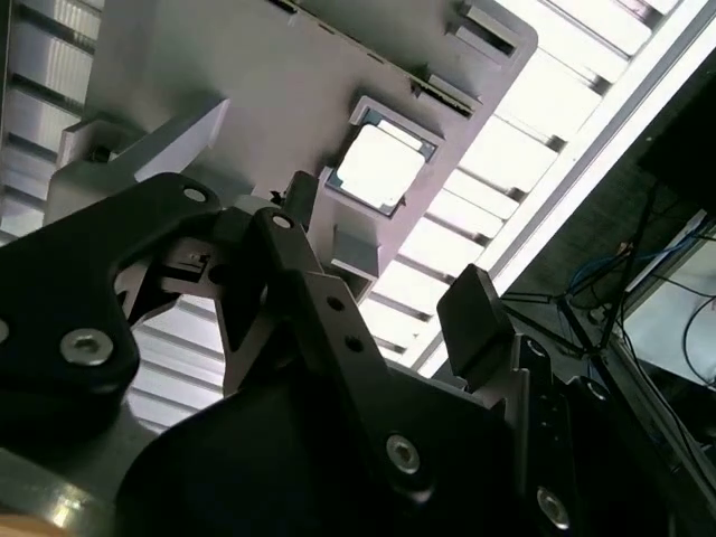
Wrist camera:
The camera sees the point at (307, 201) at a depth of 133 millimeters.
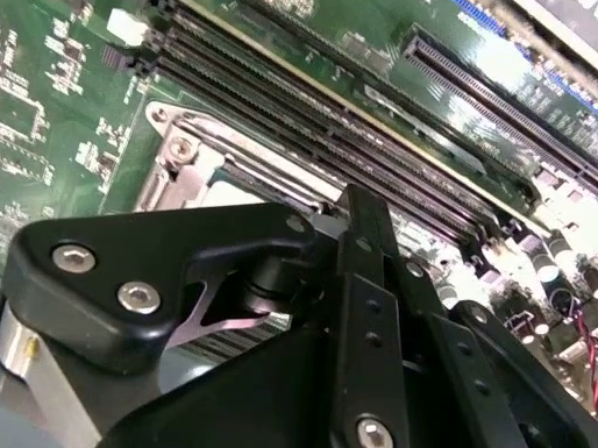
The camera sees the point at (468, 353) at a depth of 88 millimeters.
